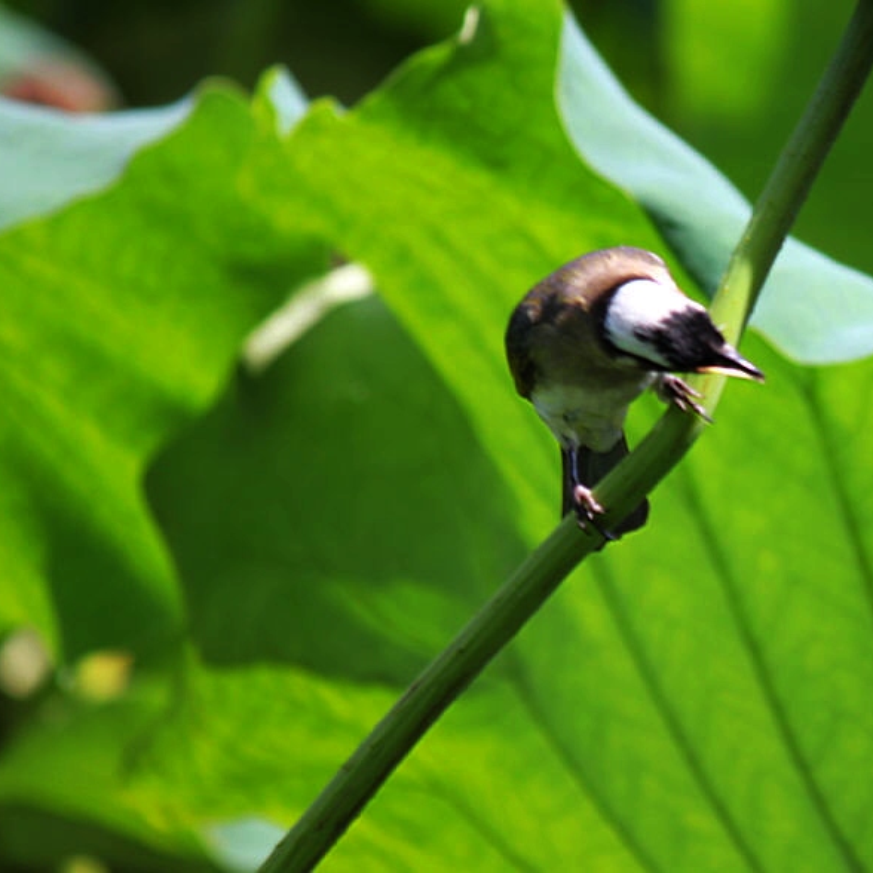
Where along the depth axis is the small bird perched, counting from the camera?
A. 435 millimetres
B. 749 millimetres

B

